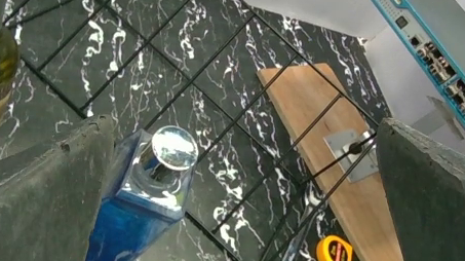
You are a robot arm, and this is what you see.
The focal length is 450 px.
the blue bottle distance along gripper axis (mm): 45
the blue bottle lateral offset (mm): 69 to the left
